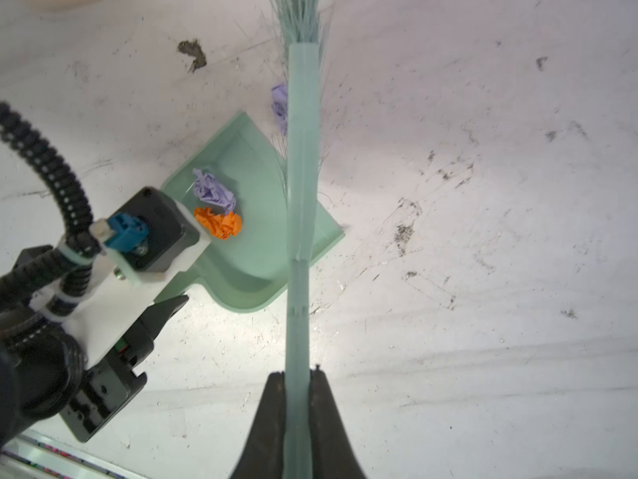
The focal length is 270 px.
Q: Find the depth of point column 526, row 368. Give it in cm. Digits only.
A: 26.8
Q: What distance is point column 559, row 268 from the camera at (cm)? Digits only.
A: 25.6
Q: What's the camera's distance to point column 175, row 398 (cm)? Digits only.
A: 28.4
Q: what depth is point column 457, row 109 at
Give it in cm. Digits only.
A: 24.2
Q: Estimate the distance between the camera and point column 204, row 22. Give it in cm. Digits only.
A: 23.7
Q: Taking 63 centimeters as the threshold, is point column 367, row 330 beyond it from the camera?
A: No.
Q: In this picture, how far from the camera is point column 172, row 172 (cm)? Digits only.
A: 25.3
